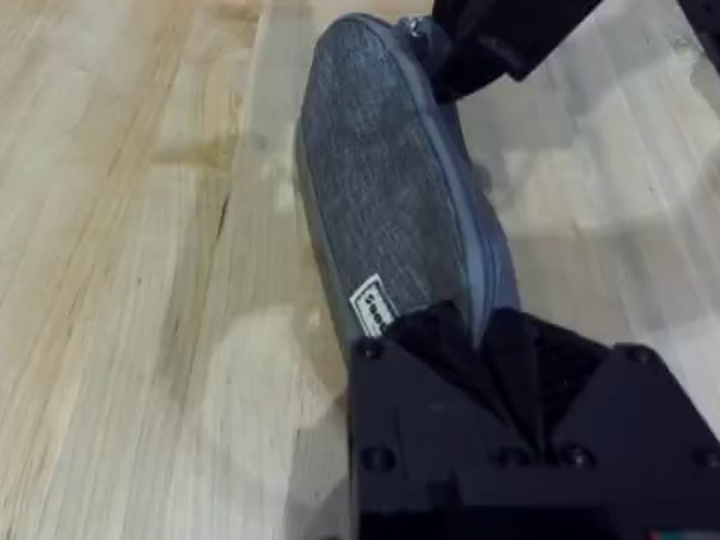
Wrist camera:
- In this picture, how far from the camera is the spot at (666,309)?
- 12.5 inches.
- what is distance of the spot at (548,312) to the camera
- 11.8 inches.
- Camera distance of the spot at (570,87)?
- 16.6 inches.
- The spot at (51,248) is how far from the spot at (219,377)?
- 4.3 inches.
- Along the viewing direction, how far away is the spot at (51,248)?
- 10.5 inches.
